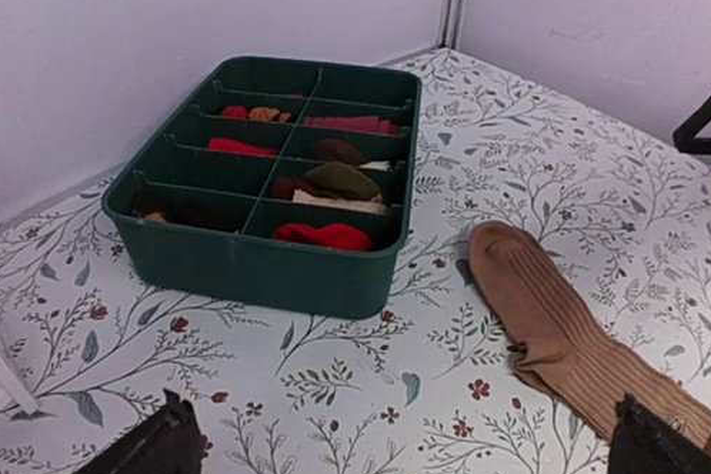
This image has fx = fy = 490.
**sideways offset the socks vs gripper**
0.141 meters to the right

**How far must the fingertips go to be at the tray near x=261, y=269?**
0.259 meters

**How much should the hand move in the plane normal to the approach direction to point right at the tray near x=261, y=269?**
0.100 meters to the left and 0.106 meters down

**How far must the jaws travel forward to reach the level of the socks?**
0.218 meters

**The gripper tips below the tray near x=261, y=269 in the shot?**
yes

